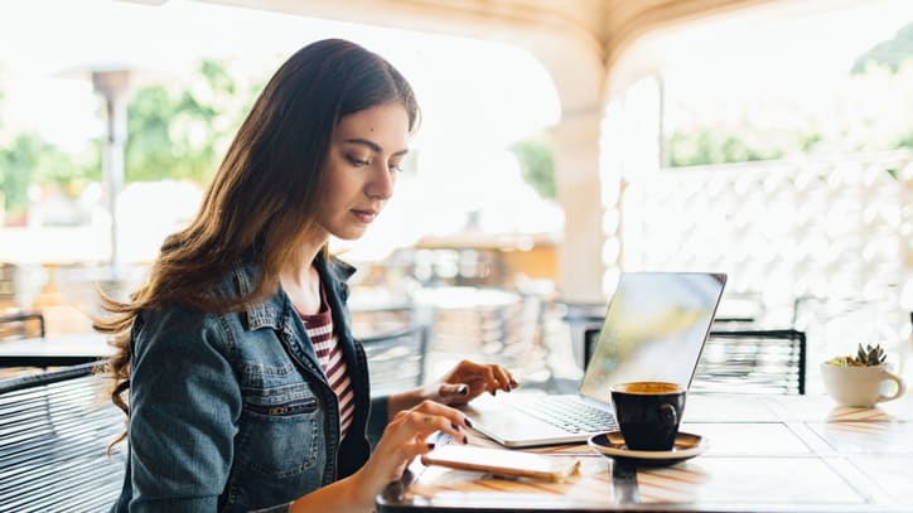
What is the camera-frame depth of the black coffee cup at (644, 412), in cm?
104.5
